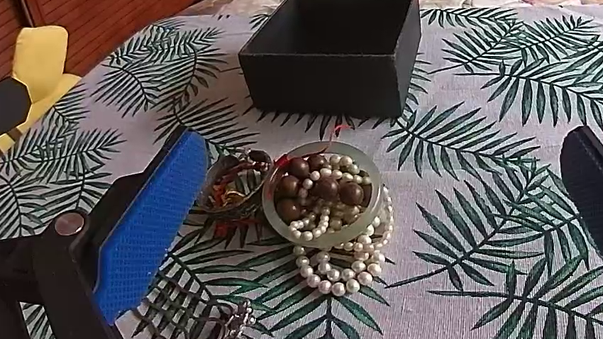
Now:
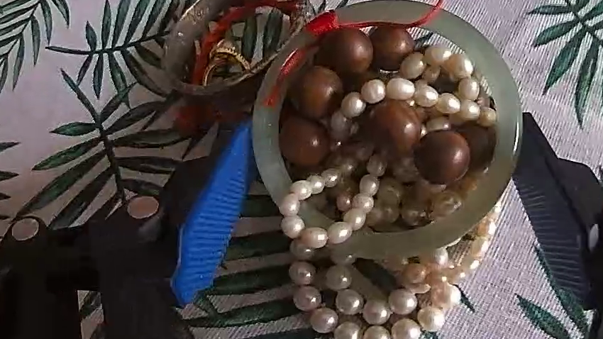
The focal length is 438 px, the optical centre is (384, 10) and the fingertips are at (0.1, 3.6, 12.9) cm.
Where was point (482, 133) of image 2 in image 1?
[366, 186]
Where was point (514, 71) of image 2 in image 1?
[380, 165]
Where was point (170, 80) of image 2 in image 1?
[204, 213]
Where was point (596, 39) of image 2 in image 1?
[421, 138]
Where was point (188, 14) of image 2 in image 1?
[201, 181]
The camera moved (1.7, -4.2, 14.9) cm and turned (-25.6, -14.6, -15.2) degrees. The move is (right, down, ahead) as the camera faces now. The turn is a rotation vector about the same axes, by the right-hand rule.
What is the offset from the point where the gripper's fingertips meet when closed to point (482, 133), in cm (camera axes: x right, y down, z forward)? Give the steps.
In image 1: (366, 186)
Lens distortion: small
Corrected for the turn = (366, 186) rotated by (25.6, 14.6, 15.2) degrees = (459, -12)
Parallax in y = -12 - 133 = -145 px
Pixels from centre = -12 - 10 = -22 px
Depth = (focal length * move down - pixels from centre * move ahead) / parallax = (438 * (-4.2) - (-22) * 14.9) / (-145) = (-1839.6 - (-327.8)) / (-145) = -1511.8 / (-145) = 10.4 cm
Right of the camera ≈ 2.4 cm
Down from the camera ≈ 3.1 cm
Offset = (right, down, depth) - fingertips = (2.4, 3.1, 10.4) - (0.1, 3.6, 12.9) = (2.3, -0.5, -2.5) cm
Between the fingers? maybe
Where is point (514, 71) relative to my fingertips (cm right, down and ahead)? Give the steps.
In image 1: (380, 165)
Lens distortion: too large to triangulate
Estimated depth ≈ 14.7 cm
Right of the camera ≈ 4.6 cm
Down from the camera ≈ 2.1 cm
Offset = (right, down, depth) - fingertips = (4.6, 2.1, 14.7) - (0.1, 3.6, 12.9) = (4.5, -1.5, 1.8) cm
Between the fingers? no
